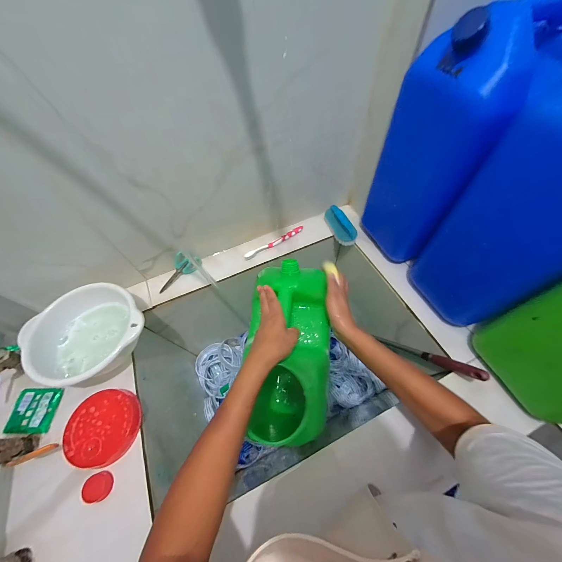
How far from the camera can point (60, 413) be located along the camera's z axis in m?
0.466

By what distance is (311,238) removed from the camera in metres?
0.655

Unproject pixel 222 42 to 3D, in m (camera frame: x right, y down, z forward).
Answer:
(-0.082, -0.334, 0.341)

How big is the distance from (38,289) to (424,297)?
838mm

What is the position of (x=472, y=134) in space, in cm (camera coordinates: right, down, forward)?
(26.6, -20.3, 33.8)

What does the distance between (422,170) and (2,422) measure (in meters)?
0.921

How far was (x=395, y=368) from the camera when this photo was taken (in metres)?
0.382

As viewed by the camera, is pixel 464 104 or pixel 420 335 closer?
pixel 464 104

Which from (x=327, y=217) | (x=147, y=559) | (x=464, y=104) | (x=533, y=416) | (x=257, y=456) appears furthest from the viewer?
(x=257, y=456)

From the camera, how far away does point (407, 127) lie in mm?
421

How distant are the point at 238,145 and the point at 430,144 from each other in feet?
1.090

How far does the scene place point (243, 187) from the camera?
0.527 m

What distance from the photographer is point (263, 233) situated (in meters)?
0.651

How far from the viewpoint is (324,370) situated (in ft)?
1.452

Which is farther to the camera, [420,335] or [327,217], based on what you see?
[327,217]

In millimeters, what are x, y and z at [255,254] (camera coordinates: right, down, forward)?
(-66, -68, 632)

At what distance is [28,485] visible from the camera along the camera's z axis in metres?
0.415

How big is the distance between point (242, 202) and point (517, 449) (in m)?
0.565

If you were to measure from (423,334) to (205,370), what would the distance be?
64.5cm

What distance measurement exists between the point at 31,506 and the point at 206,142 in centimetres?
68.1

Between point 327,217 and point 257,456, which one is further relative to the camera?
point 257,456

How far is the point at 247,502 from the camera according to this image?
38.8 cm

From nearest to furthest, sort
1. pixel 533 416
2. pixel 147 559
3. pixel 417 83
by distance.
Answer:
pixel 147 559, pixel 417 83, pixel 533 416
